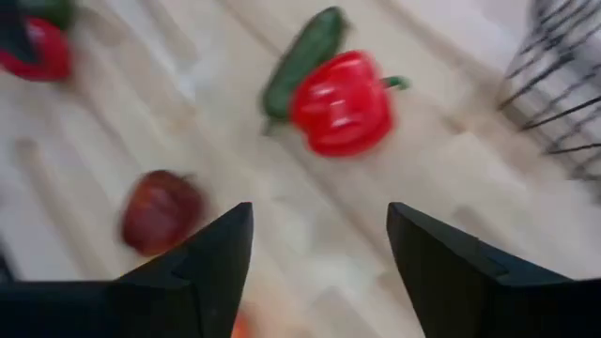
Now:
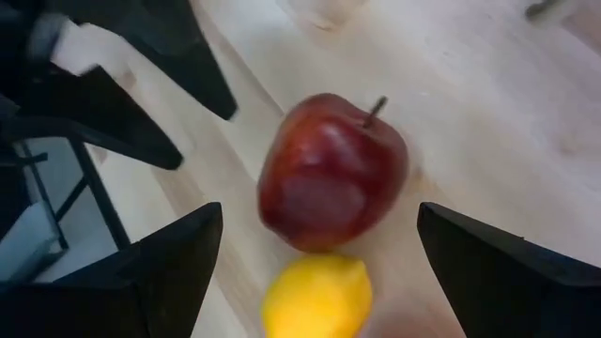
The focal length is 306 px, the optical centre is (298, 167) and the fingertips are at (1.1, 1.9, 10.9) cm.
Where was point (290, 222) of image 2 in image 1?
[139, 241]
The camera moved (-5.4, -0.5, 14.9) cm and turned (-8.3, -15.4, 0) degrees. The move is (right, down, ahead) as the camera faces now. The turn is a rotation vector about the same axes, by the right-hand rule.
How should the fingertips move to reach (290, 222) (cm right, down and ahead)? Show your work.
Match in image 1: (139, 241)
Lens distortion: small
Corrected for the turn = (139, 241) rotated by (8.3, 15.4, 0) degrees = (235, 191)
Shift in x = 235 - 290 = -55 px
Pixels from centre = 235 - 298 = -63 px
Depth = (focal length * move right - pixels from centre * move ahead) / shift = (306 * (-5.4) - (-63) * 14.9) / (-55) = (-1652.4 - (-938.7)) / (-55) = -713.7 / (-55) = 13.0 cm
Right of the camera = (x - centre x) * depth / focal length = (290 - 298) * 13.0 / 306 = -0.3 cm
Down from the camera = (y - centre y) * depth / focal length = (222 - 167) * 13.0 / 306 = 2.3 cm
From the fingertips = (right, down, depth) - fingertips = (-0.3, 2.3, 13.0) - (1.1, 1.9, 10.9) = (-1.4, 0.4, 2.1) cm
Between the fingers? no
